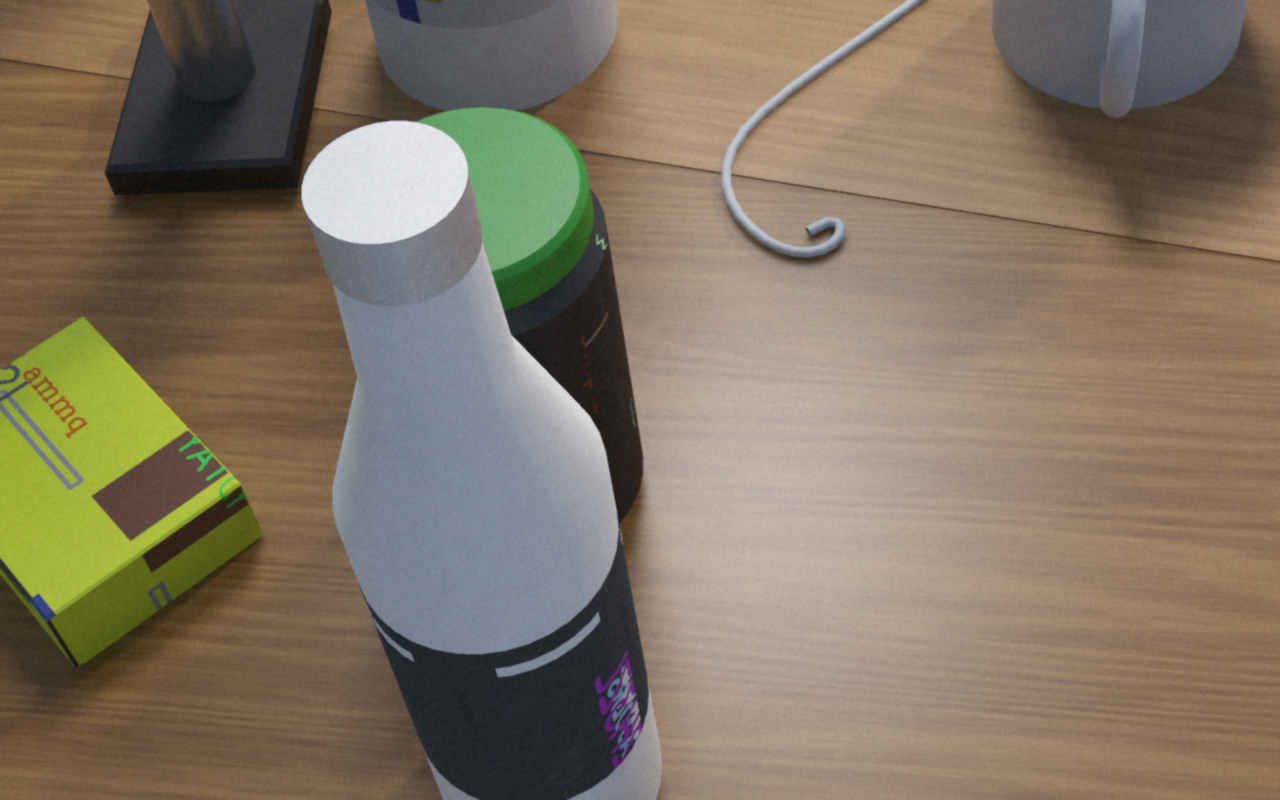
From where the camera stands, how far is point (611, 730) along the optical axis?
0.473 meters

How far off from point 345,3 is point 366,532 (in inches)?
14.71

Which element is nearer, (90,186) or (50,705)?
(50,705)

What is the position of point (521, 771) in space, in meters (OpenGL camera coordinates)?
(-0.028, -0.089, -0.468)

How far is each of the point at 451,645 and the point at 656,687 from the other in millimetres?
134

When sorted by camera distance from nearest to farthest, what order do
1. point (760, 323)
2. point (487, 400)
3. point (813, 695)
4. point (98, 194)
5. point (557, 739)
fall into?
point (487, 400)
point (557, 739)
point (813, 695)
point (760, 323)
point (98, 194)

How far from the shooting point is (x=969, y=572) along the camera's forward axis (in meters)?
0.559

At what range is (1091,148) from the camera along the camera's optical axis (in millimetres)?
653

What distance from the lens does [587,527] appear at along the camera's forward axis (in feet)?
1.355

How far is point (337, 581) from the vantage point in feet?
1.894

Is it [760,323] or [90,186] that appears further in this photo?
[90,186]

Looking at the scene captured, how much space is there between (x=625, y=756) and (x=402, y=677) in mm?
67

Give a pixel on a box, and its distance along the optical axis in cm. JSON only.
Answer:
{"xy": [104, 494], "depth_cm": 57.0}

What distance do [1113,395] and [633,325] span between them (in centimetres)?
15.0

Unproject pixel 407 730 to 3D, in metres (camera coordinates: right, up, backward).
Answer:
(-0.065, -0.092, -0.545)

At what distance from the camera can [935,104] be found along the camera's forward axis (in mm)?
672

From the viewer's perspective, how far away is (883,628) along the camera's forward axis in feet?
1.806

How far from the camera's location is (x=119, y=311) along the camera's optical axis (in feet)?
2.134
